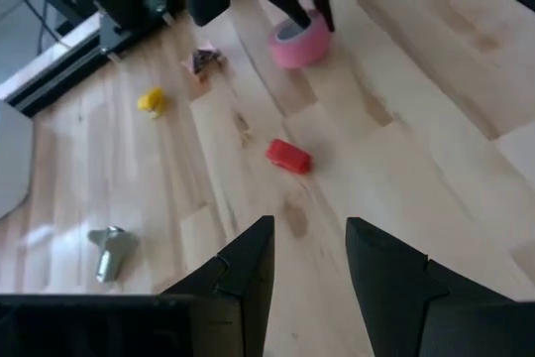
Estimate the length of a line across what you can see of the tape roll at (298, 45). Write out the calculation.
Real span ≈ 5.9 cm
Edge pixels: (271, 53), (328, 29)
Span in the image = √((328 - 271)² + (53 - 29)²) = 62 px
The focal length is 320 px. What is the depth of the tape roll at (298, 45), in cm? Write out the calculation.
Depth = focal length · real span / span in the image = 320 · 5.9 / 62 = 30.5 cm
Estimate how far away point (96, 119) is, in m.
0.460
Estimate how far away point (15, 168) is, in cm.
45.0
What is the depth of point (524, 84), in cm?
23.9
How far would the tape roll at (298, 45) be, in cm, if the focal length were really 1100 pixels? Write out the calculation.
Depth = focal length · real span / span in the image = 1100 · 5.9 / 62 = 104.7 cm
